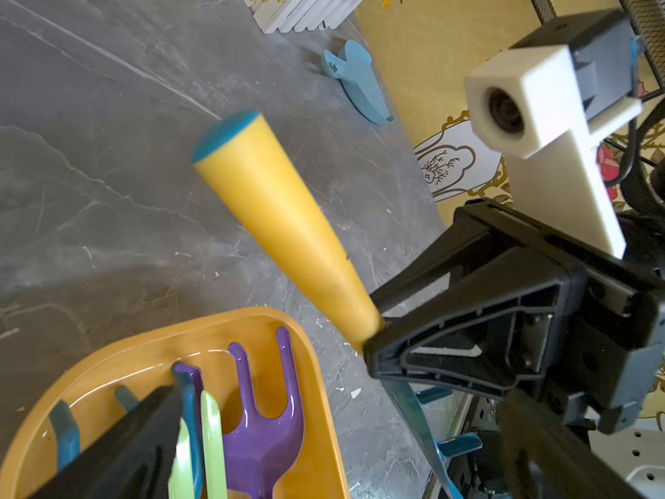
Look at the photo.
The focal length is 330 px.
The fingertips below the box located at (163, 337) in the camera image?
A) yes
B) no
A
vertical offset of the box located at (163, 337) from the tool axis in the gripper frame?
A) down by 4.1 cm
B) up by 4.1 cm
A
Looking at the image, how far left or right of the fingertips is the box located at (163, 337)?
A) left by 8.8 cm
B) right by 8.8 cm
A
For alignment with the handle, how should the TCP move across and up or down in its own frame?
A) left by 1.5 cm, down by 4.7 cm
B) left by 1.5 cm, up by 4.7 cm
B
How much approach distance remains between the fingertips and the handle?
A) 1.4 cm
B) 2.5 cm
B
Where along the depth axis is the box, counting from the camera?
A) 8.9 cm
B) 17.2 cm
B
